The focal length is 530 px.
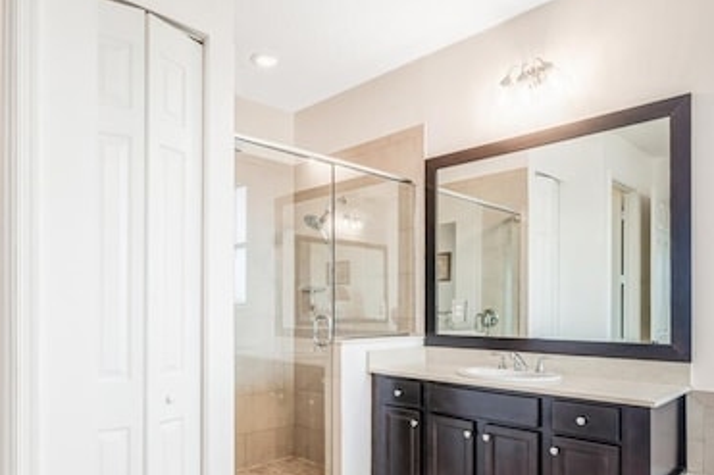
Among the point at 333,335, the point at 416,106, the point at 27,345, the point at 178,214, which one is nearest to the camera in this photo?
the point at 27,345

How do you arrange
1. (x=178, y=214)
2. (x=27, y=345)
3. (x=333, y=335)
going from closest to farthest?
(x=27, y=345) → (x=178, y=214) → (x=333, y=335)

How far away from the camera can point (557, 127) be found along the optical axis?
2.97m

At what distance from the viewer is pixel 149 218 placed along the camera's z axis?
6.56 feet

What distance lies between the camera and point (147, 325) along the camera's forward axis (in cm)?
194

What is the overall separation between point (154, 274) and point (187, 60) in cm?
92

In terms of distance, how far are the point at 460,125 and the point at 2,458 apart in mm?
2885

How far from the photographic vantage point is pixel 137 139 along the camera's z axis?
6.61 feet

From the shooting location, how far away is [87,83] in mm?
1614

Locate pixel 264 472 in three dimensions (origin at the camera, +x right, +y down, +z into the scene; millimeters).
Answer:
(-554, 1406, 2993)

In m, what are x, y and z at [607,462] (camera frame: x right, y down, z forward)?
(0.99, 0.91, 2.16)

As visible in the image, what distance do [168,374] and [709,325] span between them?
90.5 inches

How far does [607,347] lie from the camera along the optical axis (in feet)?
8.81

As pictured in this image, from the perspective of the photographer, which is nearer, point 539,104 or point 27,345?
point 27,345

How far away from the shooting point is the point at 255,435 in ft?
9.71

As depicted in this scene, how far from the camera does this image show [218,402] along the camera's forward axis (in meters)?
2.18

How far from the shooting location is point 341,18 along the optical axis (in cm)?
312

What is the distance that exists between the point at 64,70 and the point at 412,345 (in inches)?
95.4

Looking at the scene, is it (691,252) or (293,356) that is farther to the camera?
(293,356)

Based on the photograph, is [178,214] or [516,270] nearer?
[178,214]

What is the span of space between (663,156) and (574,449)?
4.52ft

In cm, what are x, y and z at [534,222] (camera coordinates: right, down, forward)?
(94, -6, 305)

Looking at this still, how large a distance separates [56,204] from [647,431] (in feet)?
7.33
